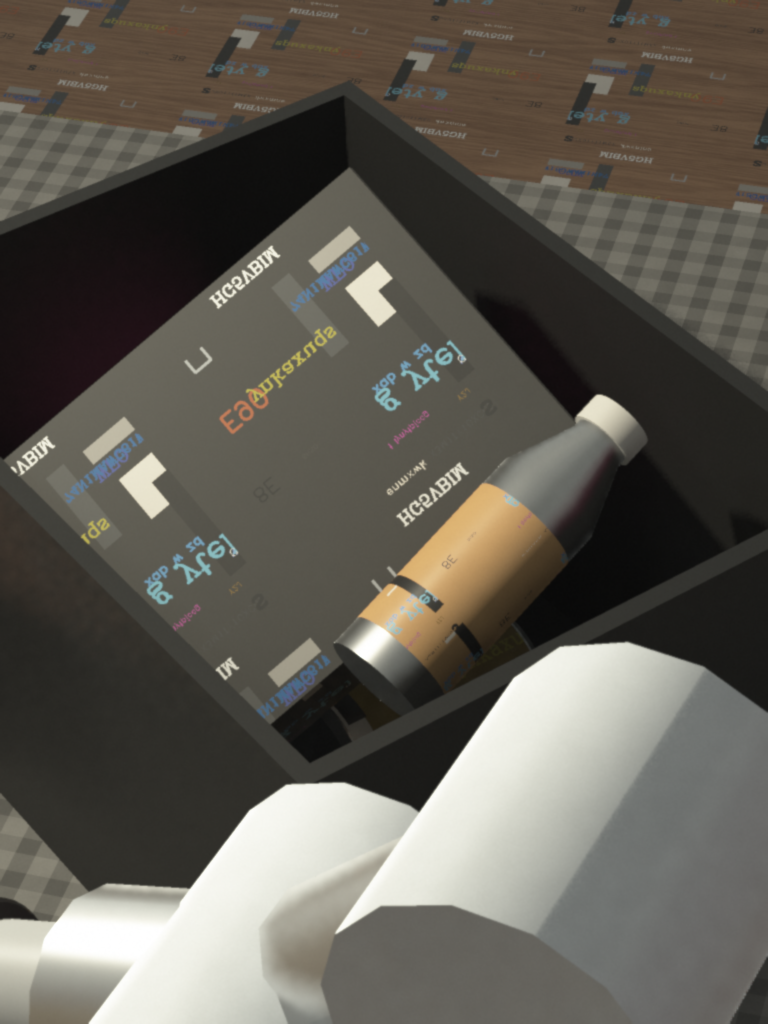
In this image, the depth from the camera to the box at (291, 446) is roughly 1.44 m.
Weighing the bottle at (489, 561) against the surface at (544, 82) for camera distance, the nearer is the bottle at (489, 561).
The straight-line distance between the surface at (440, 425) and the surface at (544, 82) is 1.86 m.
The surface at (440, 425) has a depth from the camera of 1.43 m.
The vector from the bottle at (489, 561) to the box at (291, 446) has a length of 0.13 m.
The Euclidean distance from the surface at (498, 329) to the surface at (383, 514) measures 0.18 m.
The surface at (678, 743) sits 0.82 m from the camera.
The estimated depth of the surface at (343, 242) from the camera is 1.45 m.
